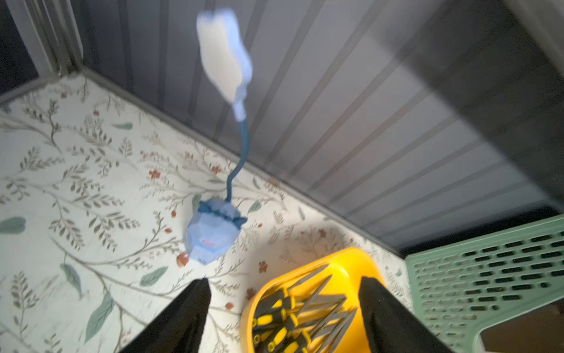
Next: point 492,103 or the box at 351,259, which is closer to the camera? Point 492,103 is the nearer one.
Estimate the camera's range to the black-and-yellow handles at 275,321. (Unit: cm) Its depth is about 27.0 centimeters.
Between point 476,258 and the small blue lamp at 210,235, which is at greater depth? Probably point 476,258.
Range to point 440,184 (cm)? Point 440,184 sits about 33.9 centimeters away.
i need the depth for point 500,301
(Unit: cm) 31.2 centimeters.
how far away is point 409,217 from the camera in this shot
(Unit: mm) Depth: 416 millimeters.
